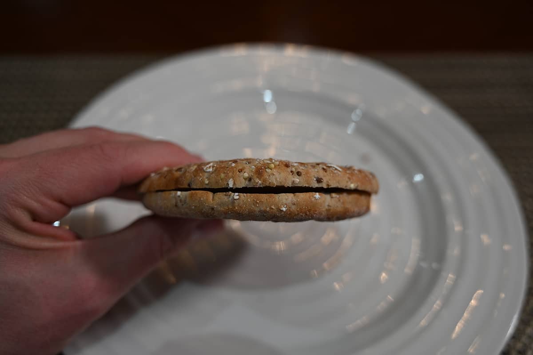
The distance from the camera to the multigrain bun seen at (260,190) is 19 cm.
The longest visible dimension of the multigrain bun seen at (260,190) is 10 cm.
